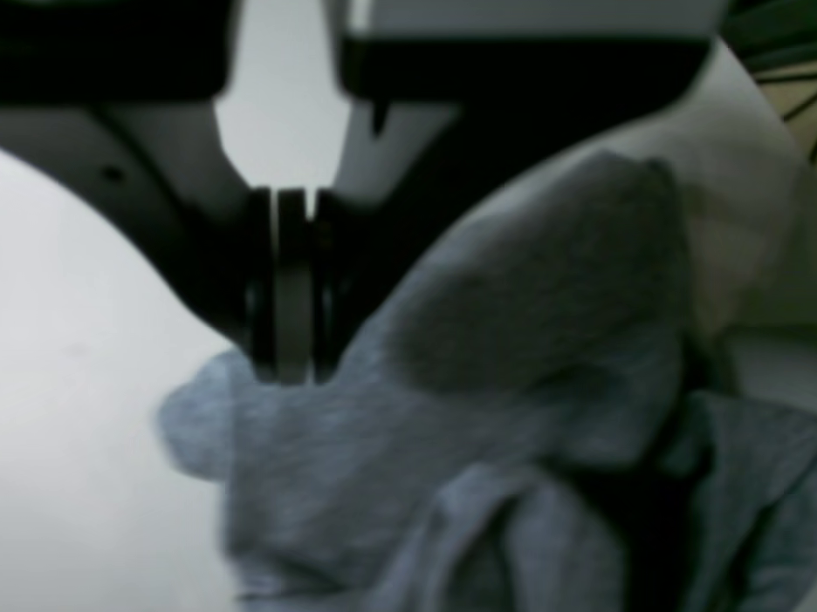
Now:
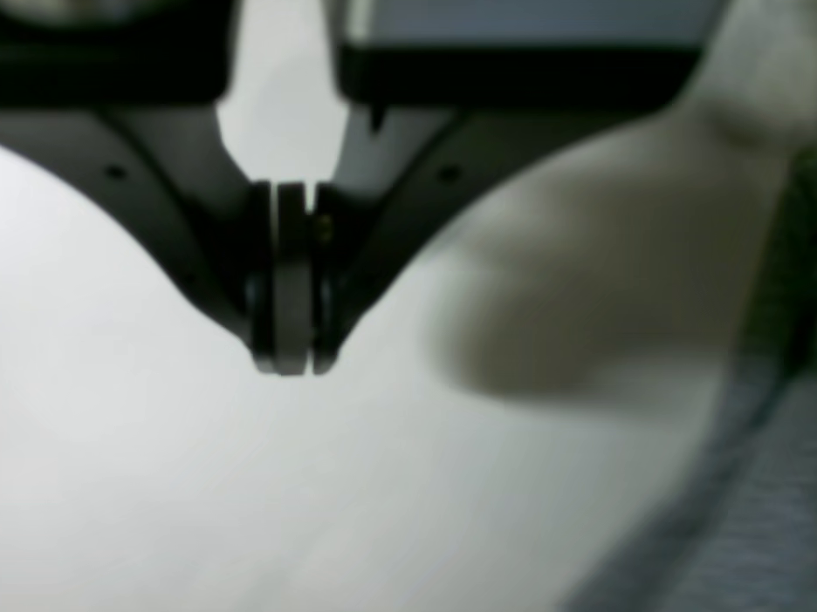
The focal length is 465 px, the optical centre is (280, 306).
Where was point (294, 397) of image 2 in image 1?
[129, 431]
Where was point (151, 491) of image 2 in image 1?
[11, 479]
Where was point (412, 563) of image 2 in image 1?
[204, 557]
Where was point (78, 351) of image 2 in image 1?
out of view
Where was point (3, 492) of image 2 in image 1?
out of view
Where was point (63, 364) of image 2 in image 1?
out of view
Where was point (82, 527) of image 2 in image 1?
out of view
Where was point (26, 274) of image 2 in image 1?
out of view
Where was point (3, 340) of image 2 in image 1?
out of view
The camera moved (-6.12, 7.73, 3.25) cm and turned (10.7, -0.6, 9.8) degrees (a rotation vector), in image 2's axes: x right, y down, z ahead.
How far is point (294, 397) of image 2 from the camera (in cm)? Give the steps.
Match in image 1: (129, 431)
Lens distortion: small
Without the rotation = (129, 431) rotated by (-10.7, 0.6, -9.8) degrees = (156, 555)
Disparity in y = 555 - 397 = 158 px
Pixels from centre = 555 - 306 = 249 px
Depth = (focal length · move down - pixels from centre · move ahead) / disparity = (465 · 7.73 - 249 · 3.25) / 158 = (3594.45 - 809.25) / 158 = 2785.2 / 158 = 17.6 cm
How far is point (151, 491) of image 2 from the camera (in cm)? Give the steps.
Match in image 1: (11, 479)
Lens distortion: small
Without the rotation = (11, 479) rotated by (-10.7, 0.6, -9.8) degrees = (34, 634)
Disparity in y = 634 - 491 = 143 px
Pixels from centre = 634 - 306 = 328 px
Depth = (focal length · move down - pixels from centre · move ahead) / disparity = (465 · 7.73 - 328 · 3.25) / 143 = (3594.45 - 1066) / 143 = 2528.45 / 143 = 17.7 cm
